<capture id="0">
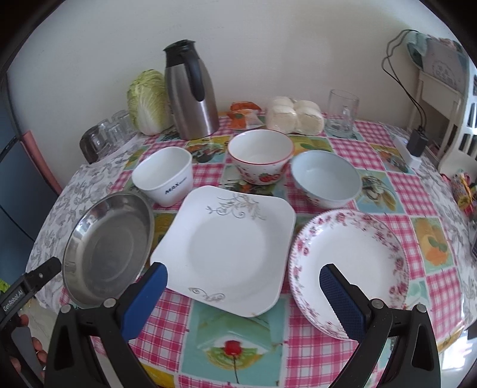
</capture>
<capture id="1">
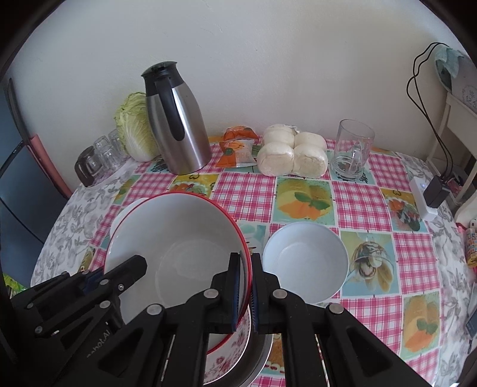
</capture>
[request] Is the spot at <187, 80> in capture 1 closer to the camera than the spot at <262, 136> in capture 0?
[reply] Nope.
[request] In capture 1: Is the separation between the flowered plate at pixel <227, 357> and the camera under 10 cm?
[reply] Nope.
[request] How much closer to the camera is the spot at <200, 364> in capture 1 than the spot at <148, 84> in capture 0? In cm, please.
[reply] 32.2 cm.
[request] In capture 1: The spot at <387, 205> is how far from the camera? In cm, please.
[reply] 29.8 cm.
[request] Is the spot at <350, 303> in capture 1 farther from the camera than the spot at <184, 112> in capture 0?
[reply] Nope.
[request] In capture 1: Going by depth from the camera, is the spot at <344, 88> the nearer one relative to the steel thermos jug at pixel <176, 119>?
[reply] Nope.
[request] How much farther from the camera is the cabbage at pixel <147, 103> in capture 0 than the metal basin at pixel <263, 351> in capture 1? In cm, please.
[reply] 25.4 cm.
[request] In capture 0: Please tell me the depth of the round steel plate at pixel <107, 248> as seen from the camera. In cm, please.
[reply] 26.9 cm.
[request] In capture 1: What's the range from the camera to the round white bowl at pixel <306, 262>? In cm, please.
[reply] 24.2 cm.
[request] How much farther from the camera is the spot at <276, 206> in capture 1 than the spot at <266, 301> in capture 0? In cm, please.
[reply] 15.9 cm.
